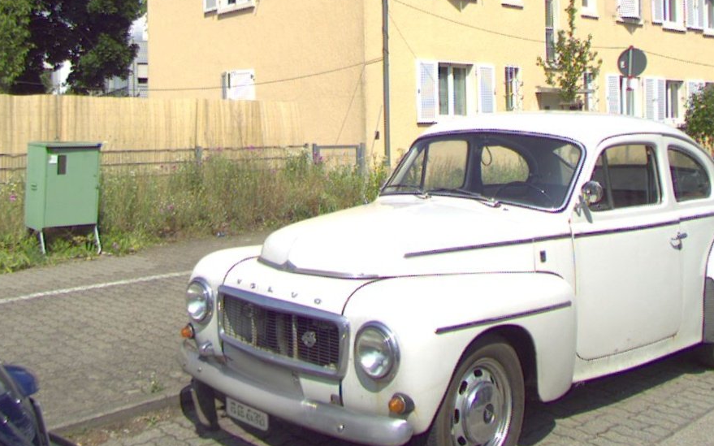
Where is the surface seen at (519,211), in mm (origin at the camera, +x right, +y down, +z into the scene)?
(970, -73, 5078)

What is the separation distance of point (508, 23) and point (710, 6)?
1102cm

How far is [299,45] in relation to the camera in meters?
17.7

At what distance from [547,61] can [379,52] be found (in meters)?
4.19

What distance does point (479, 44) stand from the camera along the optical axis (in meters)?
18.8

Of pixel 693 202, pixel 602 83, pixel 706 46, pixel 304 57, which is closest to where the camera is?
pixel 693 202

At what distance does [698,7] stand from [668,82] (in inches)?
123

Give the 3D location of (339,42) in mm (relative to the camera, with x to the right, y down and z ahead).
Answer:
(-350, -3639, 16817)

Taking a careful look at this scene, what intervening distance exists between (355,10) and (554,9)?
23.2ft

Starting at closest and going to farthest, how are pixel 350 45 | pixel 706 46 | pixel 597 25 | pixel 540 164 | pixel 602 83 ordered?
pixel 540 164
pixel 350 45
pixel 602 83
pixel 597 25
pixel 706 46

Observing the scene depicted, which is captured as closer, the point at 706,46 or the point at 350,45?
the point at 350,45

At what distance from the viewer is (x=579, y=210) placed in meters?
4.91

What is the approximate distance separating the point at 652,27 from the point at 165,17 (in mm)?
14174

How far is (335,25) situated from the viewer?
16869 millimetres

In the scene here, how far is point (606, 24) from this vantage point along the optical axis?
22563 millimetres

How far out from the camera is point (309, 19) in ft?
57.2

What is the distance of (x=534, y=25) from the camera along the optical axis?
66.5 feet

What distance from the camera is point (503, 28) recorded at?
19.5 meters

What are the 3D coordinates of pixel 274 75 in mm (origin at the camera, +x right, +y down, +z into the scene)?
(-1931, -3284, 18489)

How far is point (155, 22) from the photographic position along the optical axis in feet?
72.4

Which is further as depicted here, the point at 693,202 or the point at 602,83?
the point at 602,83

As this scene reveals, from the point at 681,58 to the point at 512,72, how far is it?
8.57 m

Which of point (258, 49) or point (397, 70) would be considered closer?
point (397, 70)
